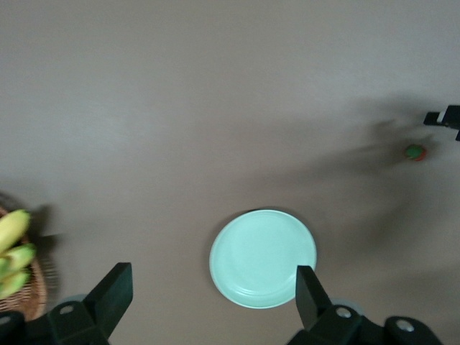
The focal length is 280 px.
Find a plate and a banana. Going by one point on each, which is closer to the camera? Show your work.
Plate: pixel (259, 249), depth ≈ 53.8 cm
Banana: pixel (13, 223), depth ≈ 43.5 cm
Depths: 43.5 < 53.8
Answer: banana
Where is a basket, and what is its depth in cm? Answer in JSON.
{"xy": [27, 301], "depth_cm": 50.8}
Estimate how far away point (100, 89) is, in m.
0.468
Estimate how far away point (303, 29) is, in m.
0.479
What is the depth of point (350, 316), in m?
0.102
